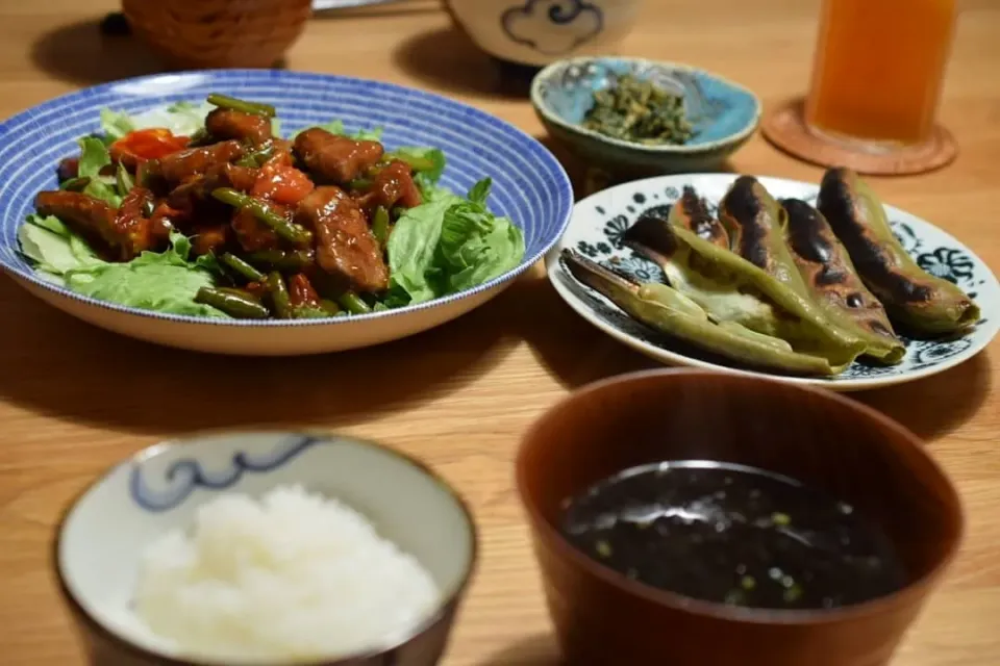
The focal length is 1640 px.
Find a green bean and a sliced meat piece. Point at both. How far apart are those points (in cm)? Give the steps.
Green bean: at (265, 215), depth ≈ 61.5 cm
Sliced meat piece: at (105, 221), depth ≈ 63.3 cm
Difference across the image ≈ 6.4 cm
Depth difference = 63.3 − 61.5 = 1.8 cm
Distance = √(difference across the image² + depth difference²) = √(6.4² + 1.8²) = 6.6 cm
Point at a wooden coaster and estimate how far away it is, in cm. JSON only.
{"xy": [842, 155], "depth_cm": 82.0}
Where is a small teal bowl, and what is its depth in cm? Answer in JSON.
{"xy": [702, 107], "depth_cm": 81.8}
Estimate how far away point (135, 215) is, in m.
0.64
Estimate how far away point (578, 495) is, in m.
0.47
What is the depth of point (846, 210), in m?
0.68
